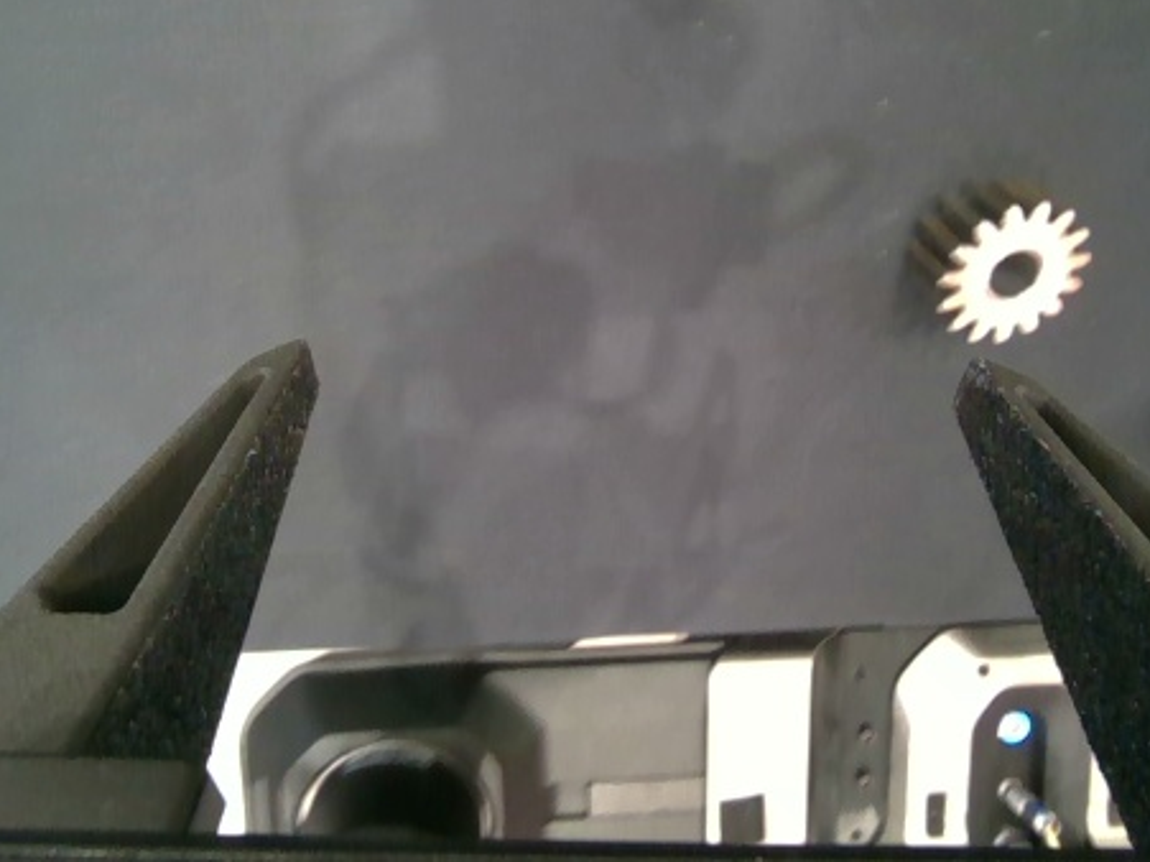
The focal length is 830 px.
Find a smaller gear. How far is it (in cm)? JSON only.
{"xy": [995, 246], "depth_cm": 22.5}
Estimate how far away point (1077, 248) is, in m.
0.233
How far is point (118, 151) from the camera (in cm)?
21.7
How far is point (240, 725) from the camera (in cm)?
38.5
